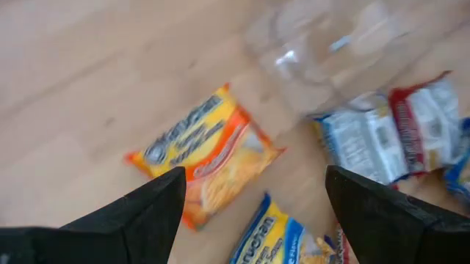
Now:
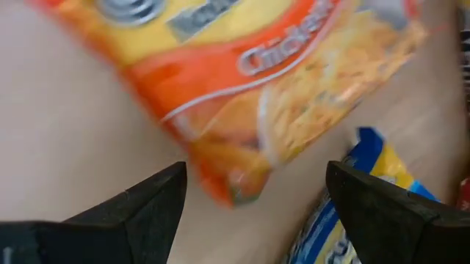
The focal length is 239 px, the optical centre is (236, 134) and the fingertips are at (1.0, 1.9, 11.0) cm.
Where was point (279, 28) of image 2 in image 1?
[209, 159]
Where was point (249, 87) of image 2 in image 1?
[197, 181]
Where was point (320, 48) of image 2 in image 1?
[227, 163]
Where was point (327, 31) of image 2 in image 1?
[230, 156]
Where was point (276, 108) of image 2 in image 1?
[208, 189]
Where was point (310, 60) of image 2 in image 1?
[223, 168]
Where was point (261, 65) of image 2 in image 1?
[202, 172]
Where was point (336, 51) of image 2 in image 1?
[234, 164]
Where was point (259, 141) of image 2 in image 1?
[201, 202]
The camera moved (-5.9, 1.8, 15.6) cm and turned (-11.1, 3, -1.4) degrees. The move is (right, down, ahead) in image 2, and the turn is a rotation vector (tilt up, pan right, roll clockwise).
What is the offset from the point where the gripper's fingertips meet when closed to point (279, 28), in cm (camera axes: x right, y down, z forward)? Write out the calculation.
In image 1: (209, 159)
Lens distortion: small
With the camera's turn undone = (209, 159) rotated by (11.1, -3, 1.4) degrees = (196, 112)
Parallax in y = 112 − 28 = 84 px
Pixels from centre = 112 − 134 = -22 px
Depth = (focal length × move down − pixels from centre × move ahead) / parallax = (239 × 1.8 − (-22) × 15.6) / 84 = (430.2 − (-343.2)) / 84 = 773.4 / 84 = 9.2 cm
Right of the camera = (x − centre x) × depth / focal length = (279 − 236) × 9.2 / 239 = 1.7 cm
Down from the camera = (y − centre y) × depth / focal length = (28 − 134) × 9.2 / 239 = -4.1 cm
Offset = (right, down, depth) − fingertips = (1.7, -4.1, 9.2) − (1.0, 1.9, 11.0) = (0.7, -6.0, -1.8) cm
Between the fingers? no
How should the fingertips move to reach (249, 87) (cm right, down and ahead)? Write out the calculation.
In image 1: (197, 181)
Lens distortion: small
With the camera's turn undone = (197, 181) rotated by (11.1, -3, 1.4) degrees = (184, 133)
Parallax in x = 184 − 249 = -65 px
Pixels from centre = 184 − 236 = -52 px
Depth = (focal length × move right − pixels from centre × move ahead) / parallax = (239 × (-5.9) − (-52) × 15.6) / (-65) = (-1410.1 − (-811.2)) / (-65) = -598.9 / (-65) = 9.2 cm
Right of the camera = (x − centre x) × depth / focal length = (249 − 236) × 9.2 / 239 = 0.5 cm
Down from the camera = (y − centre y) × depth / focal length = (87 − 134) × 9.2 / 239 = -1.8 cm
Offset = (right, down, depth) − fingertips = (0.5, -1.8, 9.2) − (1.0, 1.9, 11.0) = (-0.5, -3.7, -1.8) cm
Between the fingers? no
